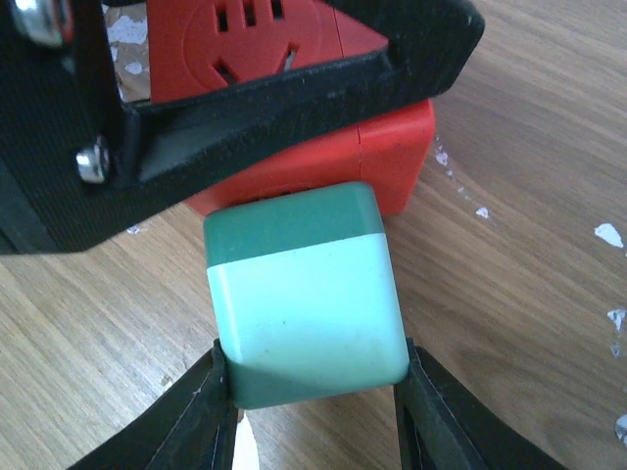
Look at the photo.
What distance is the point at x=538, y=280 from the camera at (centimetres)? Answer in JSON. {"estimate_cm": 12.1}
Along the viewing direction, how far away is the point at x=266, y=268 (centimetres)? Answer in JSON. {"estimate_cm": 8.1}
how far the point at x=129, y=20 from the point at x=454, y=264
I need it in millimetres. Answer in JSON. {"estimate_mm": 170}
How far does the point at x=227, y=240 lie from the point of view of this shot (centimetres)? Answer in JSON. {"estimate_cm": 8.3}
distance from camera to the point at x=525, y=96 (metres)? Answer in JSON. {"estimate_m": 0.135}
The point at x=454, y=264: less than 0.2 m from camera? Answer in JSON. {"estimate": true}
